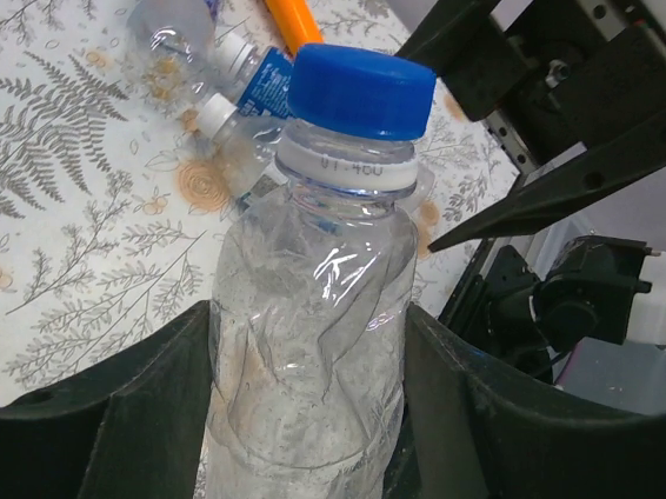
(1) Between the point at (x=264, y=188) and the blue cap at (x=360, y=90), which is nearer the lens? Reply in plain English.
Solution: The closer one is the blue cap at (x=360, y=90).
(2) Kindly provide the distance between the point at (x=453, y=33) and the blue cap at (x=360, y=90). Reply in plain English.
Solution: About 18.4 centimetres apart.
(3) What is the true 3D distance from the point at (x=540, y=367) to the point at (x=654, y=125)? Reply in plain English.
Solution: Approximately 35.1 centimetres.
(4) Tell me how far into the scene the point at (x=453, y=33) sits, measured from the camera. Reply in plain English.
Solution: About 24.3 centimetres from the camera.
